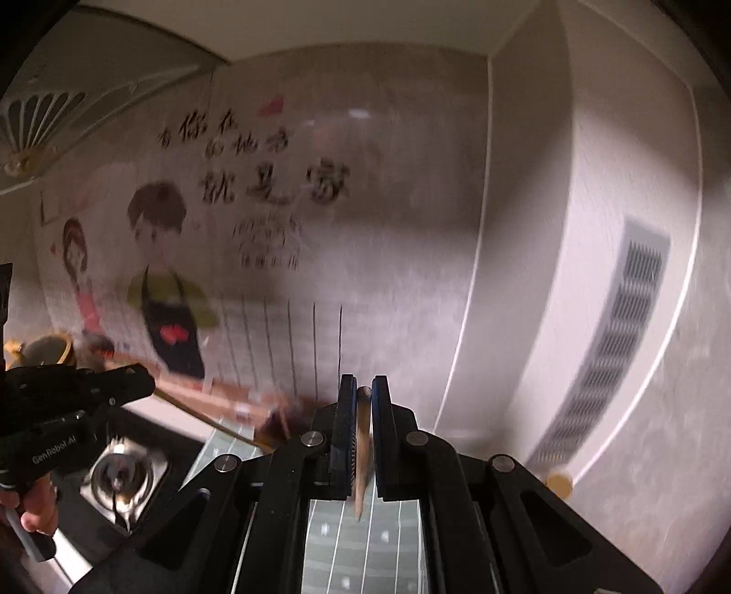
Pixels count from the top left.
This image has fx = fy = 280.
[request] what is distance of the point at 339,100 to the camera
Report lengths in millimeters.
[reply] I'd say 286 mm.
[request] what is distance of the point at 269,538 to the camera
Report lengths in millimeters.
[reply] I'd say 43 mm.
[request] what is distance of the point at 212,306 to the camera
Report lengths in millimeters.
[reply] I'd say 437 mm.
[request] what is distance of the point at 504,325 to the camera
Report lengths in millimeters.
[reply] I'd say 374 mm.
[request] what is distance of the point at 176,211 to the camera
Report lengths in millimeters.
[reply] I'd say 368 mm.
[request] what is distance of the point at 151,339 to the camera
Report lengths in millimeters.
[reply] I'd say 495 mm.
